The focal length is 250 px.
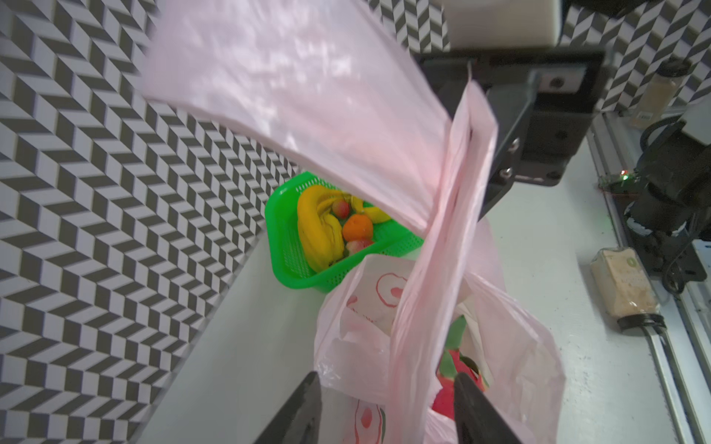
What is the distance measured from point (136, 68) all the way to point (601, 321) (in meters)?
0.78

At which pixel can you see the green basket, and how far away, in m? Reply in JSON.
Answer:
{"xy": [284, 246], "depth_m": 0.442}

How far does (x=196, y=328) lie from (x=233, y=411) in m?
0.21

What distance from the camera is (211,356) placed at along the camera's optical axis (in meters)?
0.45

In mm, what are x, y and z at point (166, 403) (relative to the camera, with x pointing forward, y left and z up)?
(418, 368, -251)

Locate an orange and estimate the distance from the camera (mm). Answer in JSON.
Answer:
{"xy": [357, 226], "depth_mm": 474}

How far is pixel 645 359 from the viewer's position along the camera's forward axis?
312 mm

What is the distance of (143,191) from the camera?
0.41 metres

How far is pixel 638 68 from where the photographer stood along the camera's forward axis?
494 millimetres

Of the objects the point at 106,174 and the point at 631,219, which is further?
the point at 631,219

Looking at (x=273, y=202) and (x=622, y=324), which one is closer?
(x=622, y=324)

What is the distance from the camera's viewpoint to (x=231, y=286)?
0.53 meters

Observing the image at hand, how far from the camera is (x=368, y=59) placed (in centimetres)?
6.6

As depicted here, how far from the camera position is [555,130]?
136mm

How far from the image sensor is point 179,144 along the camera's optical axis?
1.493 feet

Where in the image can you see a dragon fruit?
(450, 387)

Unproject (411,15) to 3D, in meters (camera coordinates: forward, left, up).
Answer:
(0.520, -0.059, 0.446)

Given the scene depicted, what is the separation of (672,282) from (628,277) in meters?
0.07

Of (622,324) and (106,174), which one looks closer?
(622,324)

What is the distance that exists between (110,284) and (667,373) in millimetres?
777
